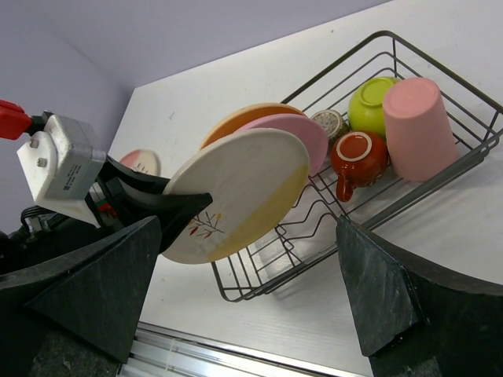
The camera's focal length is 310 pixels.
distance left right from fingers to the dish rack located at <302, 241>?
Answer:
7.8 cm to the right
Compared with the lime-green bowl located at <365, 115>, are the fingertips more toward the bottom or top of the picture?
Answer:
bottom
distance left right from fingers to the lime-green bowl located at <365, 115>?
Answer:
16.7 cm to the right
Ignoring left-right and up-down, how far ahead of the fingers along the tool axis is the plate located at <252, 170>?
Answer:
15.5 cm
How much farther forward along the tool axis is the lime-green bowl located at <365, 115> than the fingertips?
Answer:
30.3 cm
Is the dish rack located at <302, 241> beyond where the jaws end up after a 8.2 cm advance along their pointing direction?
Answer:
yep
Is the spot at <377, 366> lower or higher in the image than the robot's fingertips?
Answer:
lower
